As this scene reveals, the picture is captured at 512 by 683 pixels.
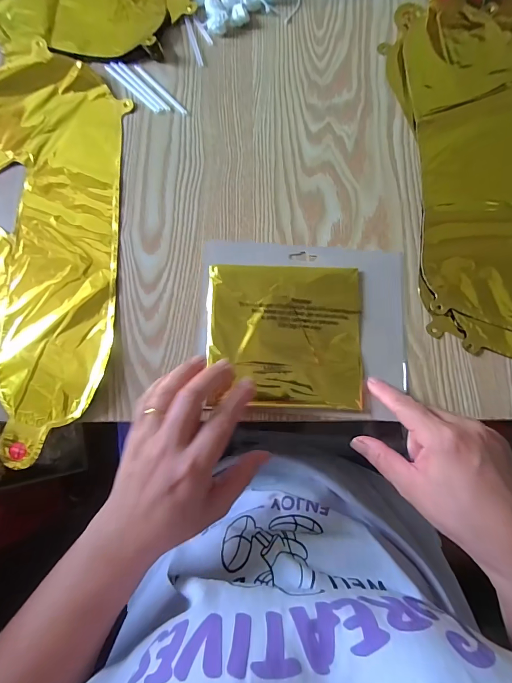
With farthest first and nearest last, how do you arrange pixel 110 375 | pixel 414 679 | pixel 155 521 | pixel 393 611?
pixel 110 375 > pixel 155 521 > pixel 393 611 > pixel 414 679

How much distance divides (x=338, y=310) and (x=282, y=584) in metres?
0.23

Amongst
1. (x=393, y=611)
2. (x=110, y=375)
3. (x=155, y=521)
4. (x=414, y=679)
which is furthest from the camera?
(x=110, y=375)

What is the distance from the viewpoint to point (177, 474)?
0.23 meters

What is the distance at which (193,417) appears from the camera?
24.8 centimetres

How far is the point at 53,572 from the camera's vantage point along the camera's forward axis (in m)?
0.25

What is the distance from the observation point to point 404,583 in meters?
0.29

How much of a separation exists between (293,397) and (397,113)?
0.33 meters

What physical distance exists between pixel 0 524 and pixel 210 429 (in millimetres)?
749

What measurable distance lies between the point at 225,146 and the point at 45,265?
8.73 inches

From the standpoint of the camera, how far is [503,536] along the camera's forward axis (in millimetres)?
221

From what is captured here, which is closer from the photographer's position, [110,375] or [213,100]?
[110,375]

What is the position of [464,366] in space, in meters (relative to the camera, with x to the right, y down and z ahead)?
(0.195, 0.024, 0.322)

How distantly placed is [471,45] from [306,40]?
186 mm

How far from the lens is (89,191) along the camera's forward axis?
1.161ft

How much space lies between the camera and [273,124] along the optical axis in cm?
37.5

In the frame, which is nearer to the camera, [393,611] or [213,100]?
[393,611]

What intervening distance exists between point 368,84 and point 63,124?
0.34 metres

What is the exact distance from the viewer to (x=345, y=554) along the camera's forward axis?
0.973 ft

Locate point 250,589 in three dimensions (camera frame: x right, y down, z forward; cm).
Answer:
(-0.4, 15.8, 22.0)

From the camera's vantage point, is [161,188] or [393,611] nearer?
[393,611]

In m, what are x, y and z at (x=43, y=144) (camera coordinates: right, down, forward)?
(-0.225, -0.208, 0.366)

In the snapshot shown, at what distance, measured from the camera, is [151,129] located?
1.230 feet
